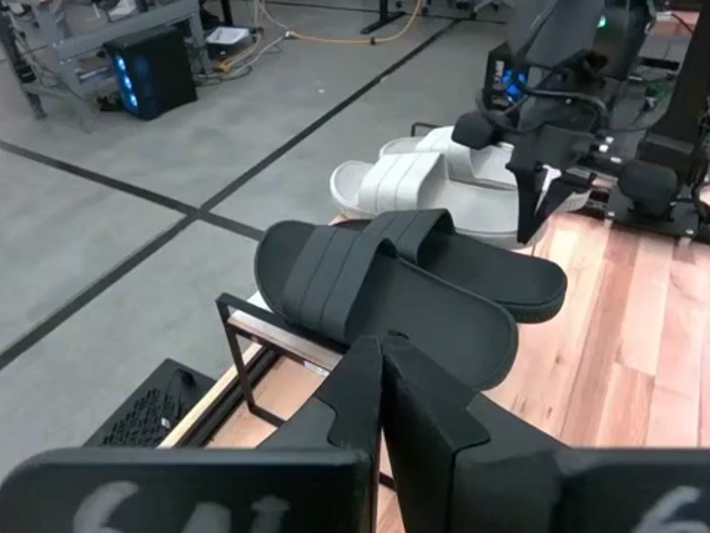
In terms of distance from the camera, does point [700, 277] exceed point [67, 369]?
No.

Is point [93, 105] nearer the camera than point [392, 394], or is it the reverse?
point [392, 394]

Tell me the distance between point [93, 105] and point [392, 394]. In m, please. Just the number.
4.00

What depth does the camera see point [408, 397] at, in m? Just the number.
0.08

